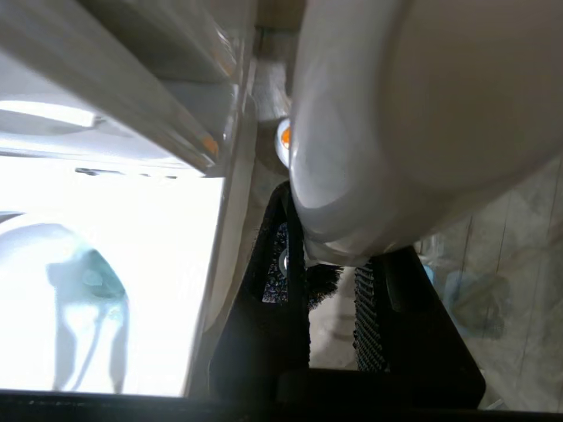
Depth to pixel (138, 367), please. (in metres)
Depth: 0.386 m.
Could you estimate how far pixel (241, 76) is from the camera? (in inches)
14.1 in.
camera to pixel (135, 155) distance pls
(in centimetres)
About 29.6 cm from the camera.
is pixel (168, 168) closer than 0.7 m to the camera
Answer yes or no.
Yes
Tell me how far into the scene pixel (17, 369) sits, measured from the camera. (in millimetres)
506 mm or so.
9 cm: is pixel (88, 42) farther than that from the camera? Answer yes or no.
Yes
